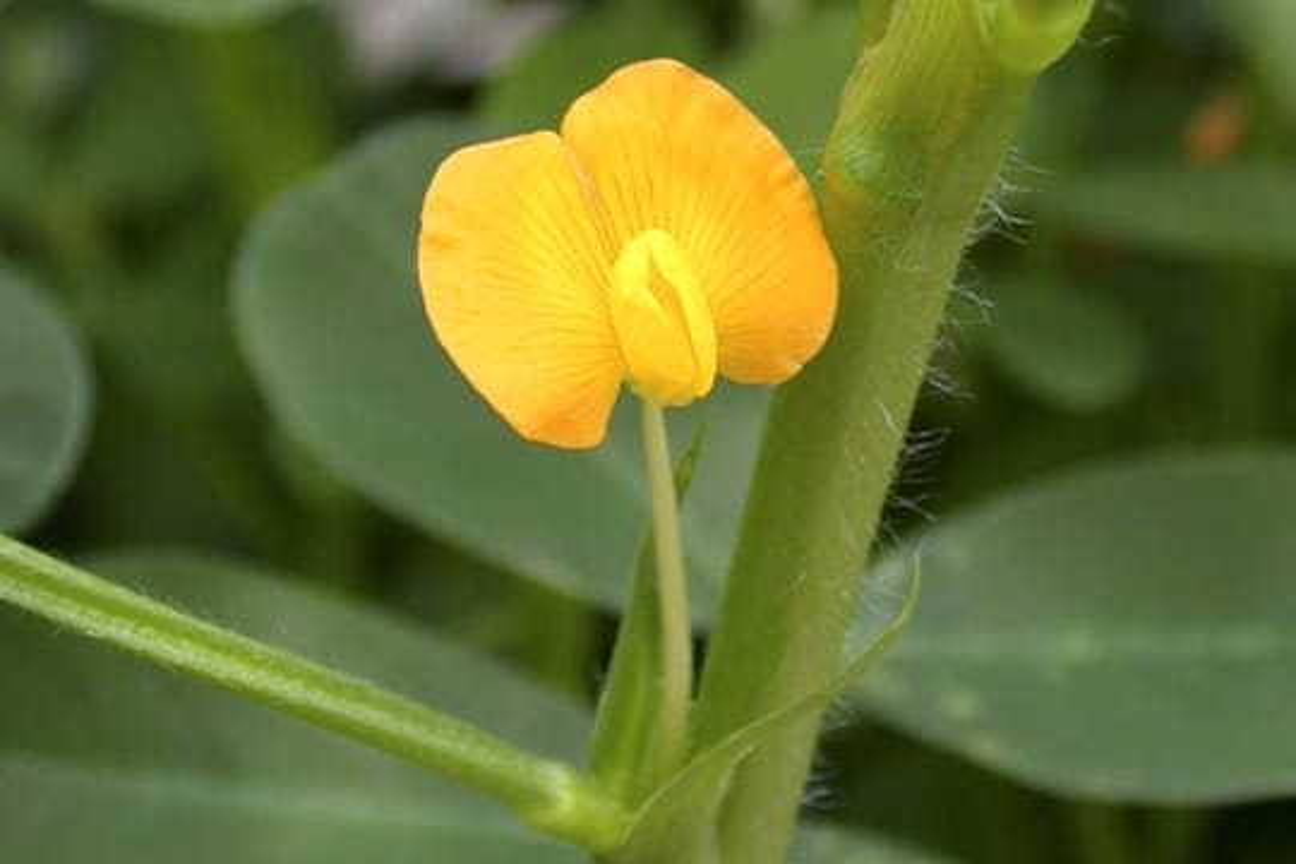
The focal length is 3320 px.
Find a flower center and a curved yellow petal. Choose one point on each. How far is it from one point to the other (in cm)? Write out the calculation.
Flower center: at (663, 320), depth ≈ 11.5 cm
Curved yellow petal: at (714, 210), depth ≈ 11.4 cm
Offset in the image plane ≈ 0.4 cm
Depth offset = 11.5 - 11.4 = 0.1 cm
Straight-line distance = sqrt(offset in the image plane^2 + depth offset^2) = sqrt(0.4^2 + 0.1^2) = 0.4 cm
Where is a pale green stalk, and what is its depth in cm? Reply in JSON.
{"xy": [668, 596], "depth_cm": 12.2}
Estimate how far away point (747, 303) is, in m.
0.114
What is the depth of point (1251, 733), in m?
0.165
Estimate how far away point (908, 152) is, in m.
0.114
